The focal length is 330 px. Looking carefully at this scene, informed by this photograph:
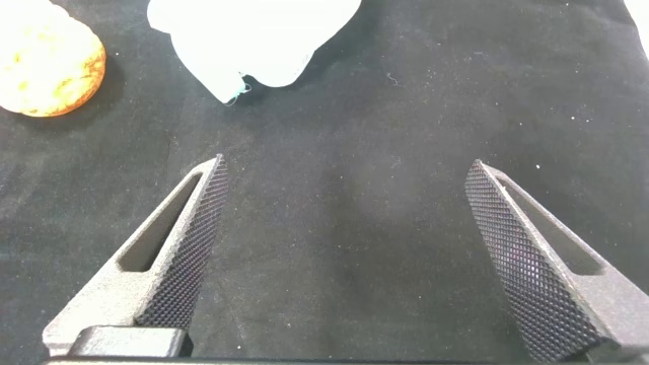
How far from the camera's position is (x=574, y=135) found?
223mm

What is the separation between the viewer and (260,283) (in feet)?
0.611

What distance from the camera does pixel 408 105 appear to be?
0.232 meters

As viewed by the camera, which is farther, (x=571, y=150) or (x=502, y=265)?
(x=571, y=150)

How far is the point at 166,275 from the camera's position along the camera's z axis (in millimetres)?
81

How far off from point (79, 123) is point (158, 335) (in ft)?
0.724

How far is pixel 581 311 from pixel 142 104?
25.7cm

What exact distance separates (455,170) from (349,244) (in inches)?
3.37

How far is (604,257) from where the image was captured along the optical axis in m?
0.192

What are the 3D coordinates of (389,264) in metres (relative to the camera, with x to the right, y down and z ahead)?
(0.039, 0.045, 0.191)

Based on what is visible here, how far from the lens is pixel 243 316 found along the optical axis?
0.589 ft

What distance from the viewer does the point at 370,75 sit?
24.2 cm

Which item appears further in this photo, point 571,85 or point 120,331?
point 571,85

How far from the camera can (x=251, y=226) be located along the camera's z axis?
0.198 m

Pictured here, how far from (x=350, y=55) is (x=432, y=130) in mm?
85

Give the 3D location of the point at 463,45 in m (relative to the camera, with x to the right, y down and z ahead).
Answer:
(0.110, -0.109, 0.253)

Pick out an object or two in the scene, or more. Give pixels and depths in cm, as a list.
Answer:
- bun [50,69]: 20.5 cm

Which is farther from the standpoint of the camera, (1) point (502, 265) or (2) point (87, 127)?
(2) point (87, 127)
